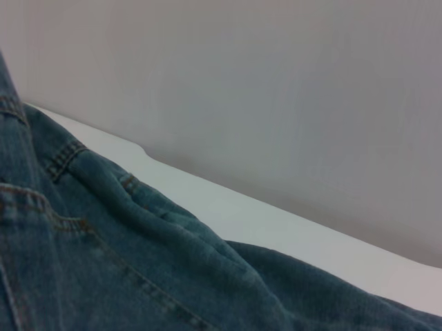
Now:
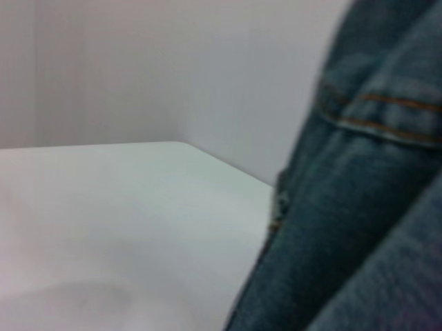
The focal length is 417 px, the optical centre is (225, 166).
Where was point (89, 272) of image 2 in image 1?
out of view
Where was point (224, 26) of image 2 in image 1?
out of view
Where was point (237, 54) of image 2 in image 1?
out of view
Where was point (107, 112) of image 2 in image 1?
out of view
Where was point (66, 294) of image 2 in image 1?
out of view
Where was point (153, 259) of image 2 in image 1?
out of view
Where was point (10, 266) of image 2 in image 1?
out of view
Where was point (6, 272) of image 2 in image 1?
out of view
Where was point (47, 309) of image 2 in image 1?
out of view
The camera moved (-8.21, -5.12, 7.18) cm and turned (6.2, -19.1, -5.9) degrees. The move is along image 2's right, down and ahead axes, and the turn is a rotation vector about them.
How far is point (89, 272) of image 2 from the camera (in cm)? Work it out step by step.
In image 1: out of view, so can't triangulate
Depth by eye ~ 33.0 cm
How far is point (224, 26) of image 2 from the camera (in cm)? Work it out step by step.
In image 1: out of view, so can't triangulate
Depth by eye ~ 63.1 cm
